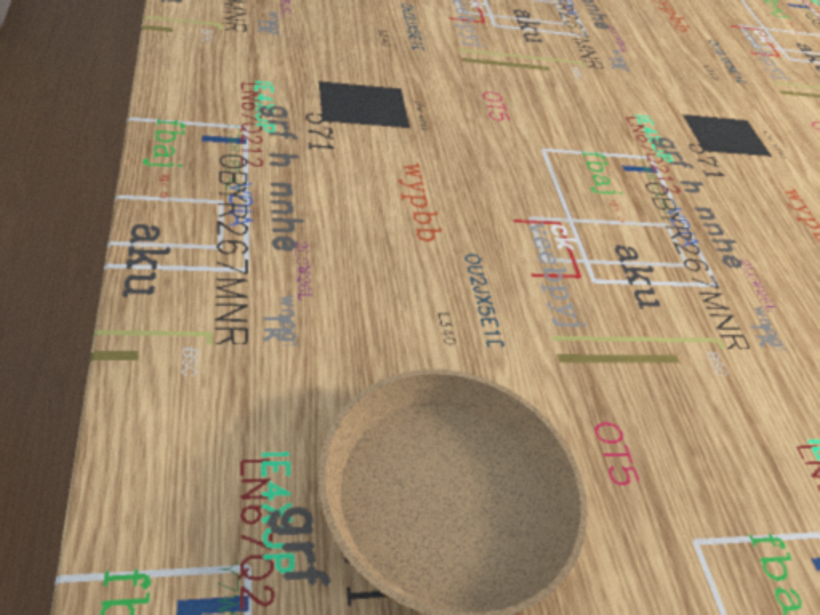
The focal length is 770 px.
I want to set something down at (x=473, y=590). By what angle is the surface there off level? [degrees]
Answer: about 0°
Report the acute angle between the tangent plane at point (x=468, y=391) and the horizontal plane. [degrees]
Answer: about 61°
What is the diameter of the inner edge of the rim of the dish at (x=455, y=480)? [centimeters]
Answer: about 11 centimeters
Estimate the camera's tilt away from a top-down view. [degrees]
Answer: about 42°
